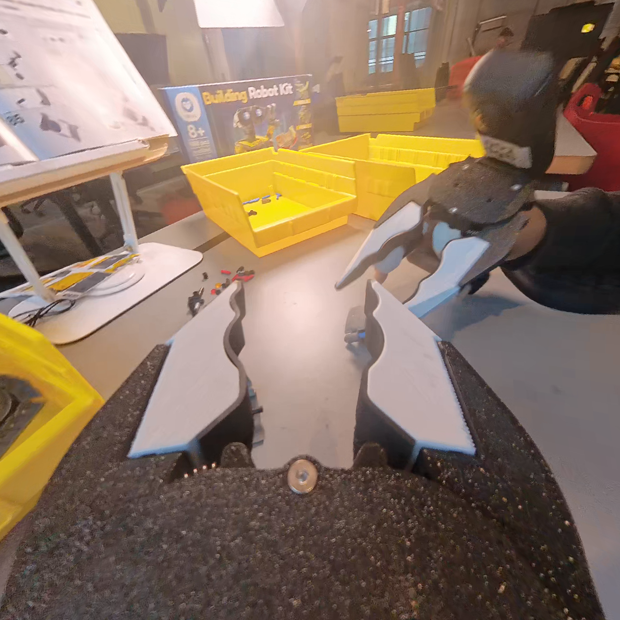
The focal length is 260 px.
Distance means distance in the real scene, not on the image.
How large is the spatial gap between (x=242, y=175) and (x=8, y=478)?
59.6cm

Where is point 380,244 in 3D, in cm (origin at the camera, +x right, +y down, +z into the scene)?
(6.3, -6.0, 23.7)

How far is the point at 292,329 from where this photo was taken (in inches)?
11.50

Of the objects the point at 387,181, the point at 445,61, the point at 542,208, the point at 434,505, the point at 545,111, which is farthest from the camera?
the point at 445,61

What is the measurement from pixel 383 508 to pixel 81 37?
1.774ft

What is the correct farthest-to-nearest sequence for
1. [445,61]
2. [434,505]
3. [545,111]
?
[445,61] > [545,111] > [434,505]

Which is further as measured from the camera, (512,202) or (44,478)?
(512,202)

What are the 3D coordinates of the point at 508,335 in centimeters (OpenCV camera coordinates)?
(19.6, 2.4, 26.0)

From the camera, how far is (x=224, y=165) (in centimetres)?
56.6

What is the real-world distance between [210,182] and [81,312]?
0.841ft

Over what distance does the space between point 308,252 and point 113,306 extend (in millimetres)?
281

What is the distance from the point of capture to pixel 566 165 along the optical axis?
1.654ft

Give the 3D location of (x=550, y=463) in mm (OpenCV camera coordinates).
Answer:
(159, 101, 174)

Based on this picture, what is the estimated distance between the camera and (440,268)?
0.679 feet

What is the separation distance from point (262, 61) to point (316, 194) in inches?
12.70

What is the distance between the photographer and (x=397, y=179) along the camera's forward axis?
406 millimetres

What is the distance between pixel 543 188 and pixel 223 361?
73.1 cm

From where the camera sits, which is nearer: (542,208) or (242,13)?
(542,208)

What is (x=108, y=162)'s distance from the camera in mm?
309

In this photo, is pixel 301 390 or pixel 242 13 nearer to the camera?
pixel 301 390

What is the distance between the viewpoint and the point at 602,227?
24.6cm

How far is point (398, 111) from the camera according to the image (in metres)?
0.836

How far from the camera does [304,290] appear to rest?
1.139ft
